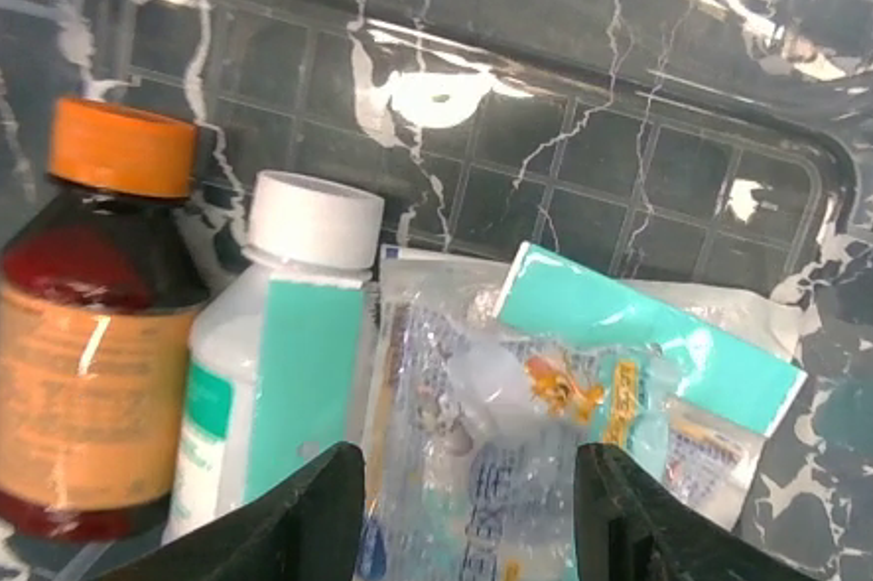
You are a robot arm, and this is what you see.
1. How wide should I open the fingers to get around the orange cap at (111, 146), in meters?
0.02
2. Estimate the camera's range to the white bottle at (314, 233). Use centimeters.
17
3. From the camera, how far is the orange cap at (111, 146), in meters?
0.16
